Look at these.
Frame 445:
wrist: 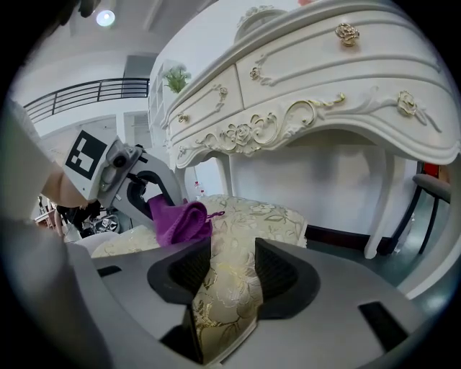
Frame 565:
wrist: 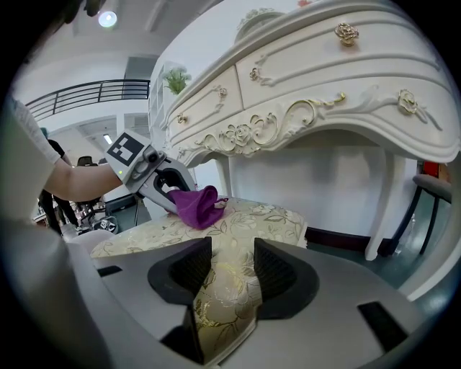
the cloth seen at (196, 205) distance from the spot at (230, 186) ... 0.706 metres
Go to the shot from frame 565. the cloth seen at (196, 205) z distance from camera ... 0.148 metres
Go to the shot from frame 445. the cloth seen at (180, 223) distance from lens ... 0.106 metres
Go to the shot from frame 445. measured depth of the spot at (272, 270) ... 0.064 metres
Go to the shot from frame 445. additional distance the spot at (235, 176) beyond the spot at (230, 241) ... 0.680 metres
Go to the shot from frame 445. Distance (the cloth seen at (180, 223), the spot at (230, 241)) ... 0.061 metres
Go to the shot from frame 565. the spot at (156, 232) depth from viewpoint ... 0.143 metres
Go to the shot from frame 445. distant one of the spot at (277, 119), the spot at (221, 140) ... The spot at (221, 140)
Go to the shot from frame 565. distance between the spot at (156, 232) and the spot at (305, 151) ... 0.613 metres
